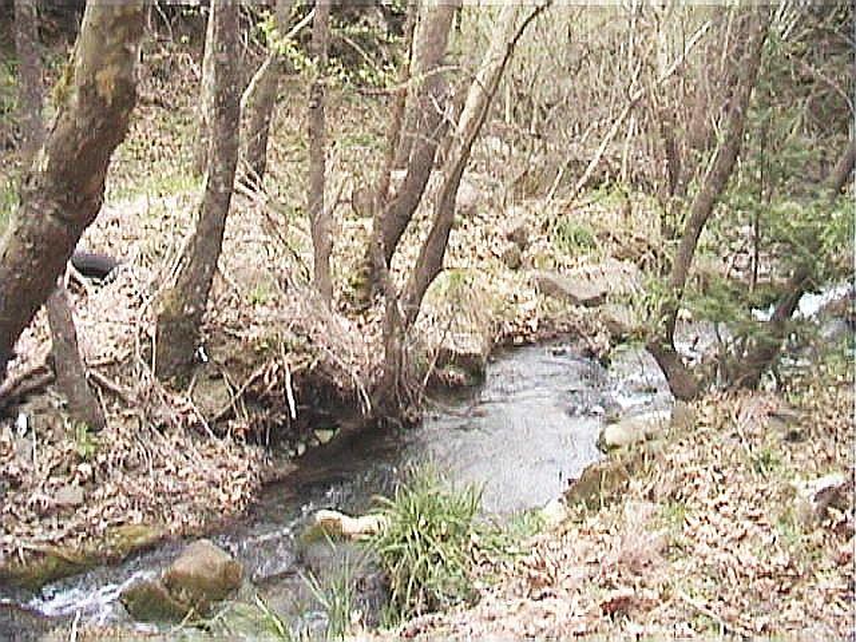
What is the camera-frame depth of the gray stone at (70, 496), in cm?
768.8
